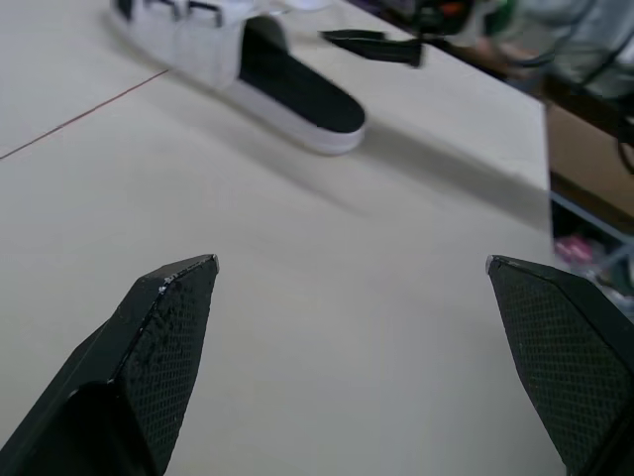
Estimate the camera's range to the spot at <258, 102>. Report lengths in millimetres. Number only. 333
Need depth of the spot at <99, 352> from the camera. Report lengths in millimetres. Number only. 59
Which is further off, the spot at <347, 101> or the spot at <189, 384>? spot at <347, 101>
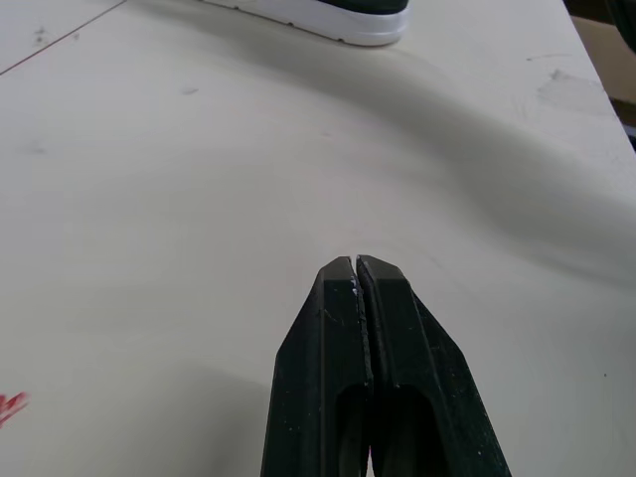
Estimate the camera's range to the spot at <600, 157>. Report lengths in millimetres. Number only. 278
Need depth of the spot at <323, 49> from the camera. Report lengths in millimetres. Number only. 301
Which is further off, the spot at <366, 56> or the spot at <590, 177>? spot at <366, 56>
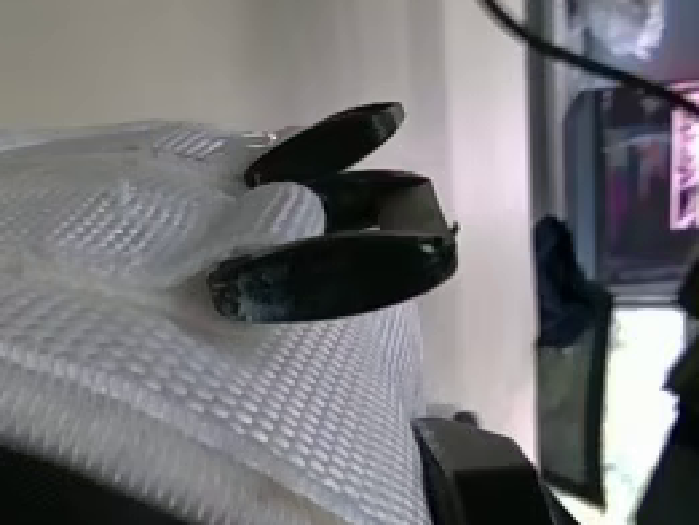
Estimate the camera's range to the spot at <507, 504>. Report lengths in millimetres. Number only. 73
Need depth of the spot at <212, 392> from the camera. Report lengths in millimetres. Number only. 65
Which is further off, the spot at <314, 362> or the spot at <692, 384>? spot at <692, 384>
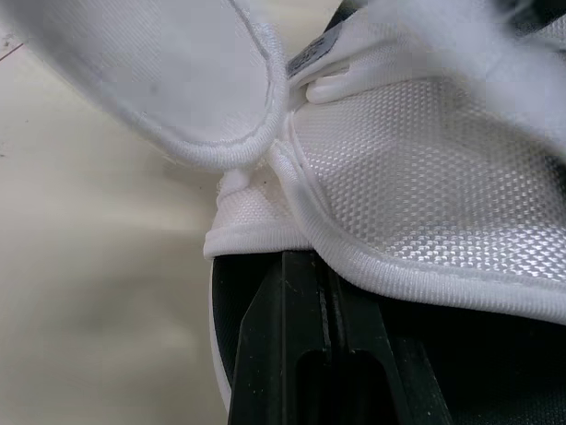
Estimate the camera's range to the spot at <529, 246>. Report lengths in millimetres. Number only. 63
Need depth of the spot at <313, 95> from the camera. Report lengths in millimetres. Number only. 91
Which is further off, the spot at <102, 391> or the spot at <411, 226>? spot at <102, 391>
